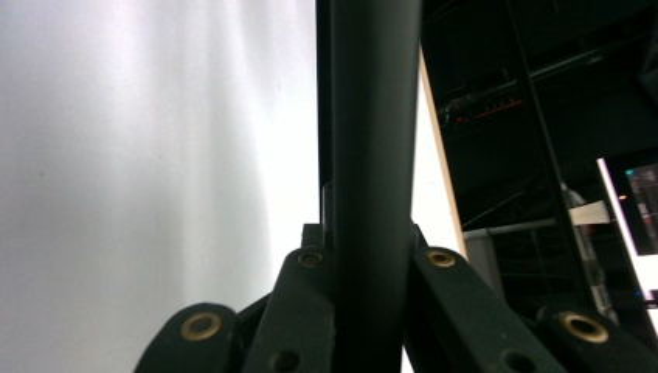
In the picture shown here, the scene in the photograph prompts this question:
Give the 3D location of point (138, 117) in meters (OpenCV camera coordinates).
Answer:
(-0.083, -0.030, 0.146)

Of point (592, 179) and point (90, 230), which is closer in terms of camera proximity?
point (90, 230)

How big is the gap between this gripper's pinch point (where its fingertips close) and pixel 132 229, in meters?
0.089

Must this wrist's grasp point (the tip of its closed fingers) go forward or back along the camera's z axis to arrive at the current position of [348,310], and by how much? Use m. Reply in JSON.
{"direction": "back", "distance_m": 0.052}

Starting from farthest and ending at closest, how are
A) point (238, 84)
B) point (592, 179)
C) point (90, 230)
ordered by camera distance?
1. point (592, 179)
2. point (238, 84)
3. point (90, 230)

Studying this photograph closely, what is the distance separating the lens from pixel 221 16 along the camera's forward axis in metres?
0.201

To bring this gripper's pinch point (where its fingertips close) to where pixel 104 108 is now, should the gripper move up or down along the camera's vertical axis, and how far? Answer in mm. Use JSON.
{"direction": "up", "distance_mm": 38}

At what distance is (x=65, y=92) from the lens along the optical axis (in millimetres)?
126

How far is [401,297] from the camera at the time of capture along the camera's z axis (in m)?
0.061

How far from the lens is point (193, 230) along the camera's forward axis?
15.3cm

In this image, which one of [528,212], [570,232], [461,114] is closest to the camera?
[570,232]

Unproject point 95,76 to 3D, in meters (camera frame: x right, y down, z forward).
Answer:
(-0.095, -0.044, 0.136)

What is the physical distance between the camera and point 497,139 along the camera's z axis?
177.5 cm

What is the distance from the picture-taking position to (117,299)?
0.122 metres

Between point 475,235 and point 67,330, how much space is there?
168.8 centimetres

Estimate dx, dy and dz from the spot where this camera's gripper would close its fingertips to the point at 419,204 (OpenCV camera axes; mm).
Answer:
(90, 14, 254)

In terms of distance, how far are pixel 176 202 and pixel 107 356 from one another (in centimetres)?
6.2

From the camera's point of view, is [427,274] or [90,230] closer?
[427,274]

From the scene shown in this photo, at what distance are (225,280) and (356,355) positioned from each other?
0.112m

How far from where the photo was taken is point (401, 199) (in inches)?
2.20

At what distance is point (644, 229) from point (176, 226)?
5.450 ft

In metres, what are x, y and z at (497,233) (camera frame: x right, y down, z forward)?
(0.785, 0.223, 1.562)

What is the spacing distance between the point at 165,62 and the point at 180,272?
3.94 inches

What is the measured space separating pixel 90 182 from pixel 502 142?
192.5 centimetres

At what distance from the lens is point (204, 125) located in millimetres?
172

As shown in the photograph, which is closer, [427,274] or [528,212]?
[427,274]

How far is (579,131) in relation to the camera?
5.020 feet
